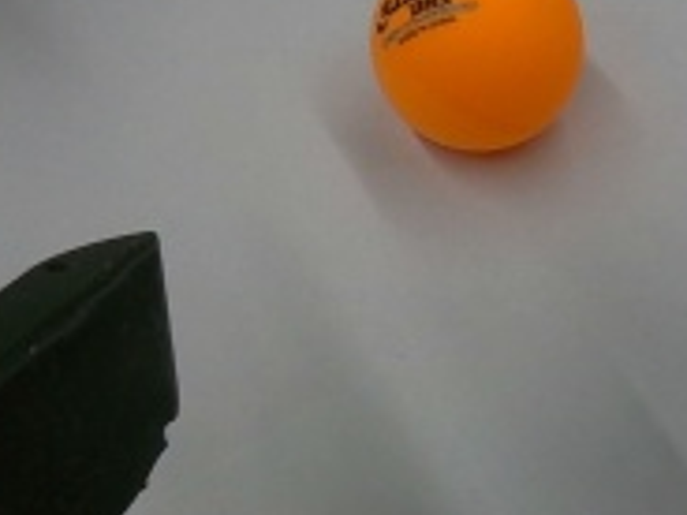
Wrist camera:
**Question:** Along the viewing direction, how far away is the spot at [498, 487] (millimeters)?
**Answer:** Approximately 131 millimeters

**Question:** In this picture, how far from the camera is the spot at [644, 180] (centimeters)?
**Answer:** Approximately 15.2 centimeters

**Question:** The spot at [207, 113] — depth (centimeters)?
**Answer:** Approximately 17.5 centimeters

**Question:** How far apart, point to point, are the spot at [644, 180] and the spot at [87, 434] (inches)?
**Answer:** Approximately 4.5 inches

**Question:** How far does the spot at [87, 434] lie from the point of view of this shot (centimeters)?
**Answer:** Approximately 7.5 centimeters

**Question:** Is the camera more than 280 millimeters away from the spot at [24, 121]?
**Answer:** No

